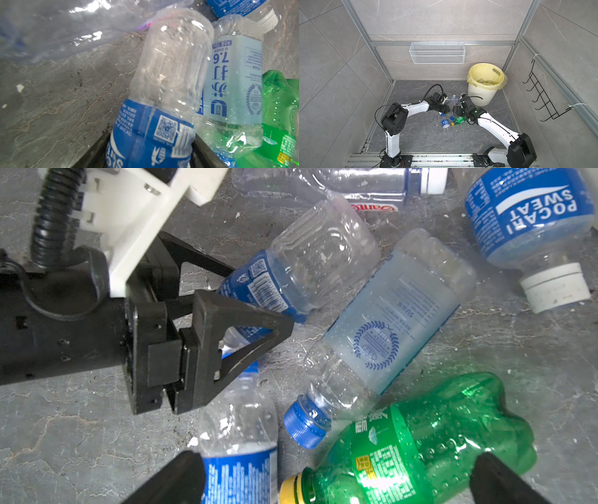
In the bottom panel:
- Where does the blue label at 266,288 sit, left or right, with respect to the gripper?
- The answer is left.
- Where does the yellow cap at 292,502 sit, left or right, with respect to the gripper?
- The answer is left.
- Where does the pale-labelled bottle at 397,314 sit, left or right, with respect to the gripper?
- The answer is right.
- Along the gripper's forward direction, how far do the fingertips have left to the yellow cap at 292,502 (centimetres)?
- 5.0 cm ahead.
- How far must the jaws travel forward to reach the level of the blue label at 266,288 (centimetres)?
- Something like 12.9 cm.
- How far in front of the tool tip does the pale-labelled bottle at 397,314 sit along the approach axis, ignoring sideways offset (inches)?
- Around 3.7 in to go.
